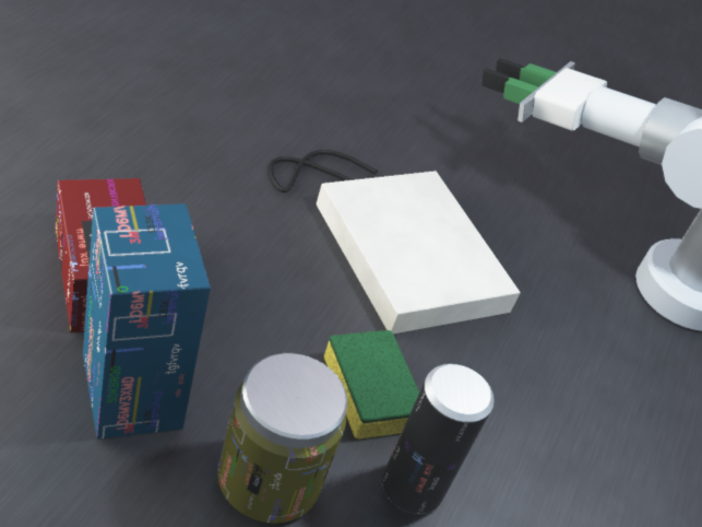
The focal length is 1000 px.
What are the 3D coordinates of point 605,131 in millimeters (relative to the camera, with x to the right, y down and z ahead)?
(259, -134, 1028)

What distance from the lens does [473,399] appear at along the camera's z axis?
73.4 cm

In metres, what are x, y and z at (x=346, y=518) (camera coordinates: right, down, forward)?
(-0.003, 0.203, 0.793)

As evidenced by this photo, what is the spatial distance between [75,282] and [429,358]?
333mm

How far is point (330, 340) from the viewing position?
0.888m

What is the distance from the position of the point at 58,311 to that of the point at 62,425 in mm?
123

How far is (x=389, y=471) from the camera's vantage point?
31.66 inches

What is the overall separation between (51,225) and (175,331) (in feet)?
0.936

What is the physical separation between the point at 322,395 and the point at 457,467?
5.05 inches

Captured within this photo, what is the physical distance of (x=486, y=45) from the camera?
1.378m

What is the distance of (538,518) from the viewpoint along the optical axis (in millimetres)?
838

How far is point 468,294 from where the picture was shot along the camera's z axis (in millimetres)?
967

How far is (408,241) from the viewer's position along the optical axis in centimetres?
100.3

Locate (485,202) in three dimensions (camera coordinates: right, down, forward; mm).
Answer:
(151, -68, 1127)

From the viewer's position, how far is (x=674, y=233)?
1168 mm

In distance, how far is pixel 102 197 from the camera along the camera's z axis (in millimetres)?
890
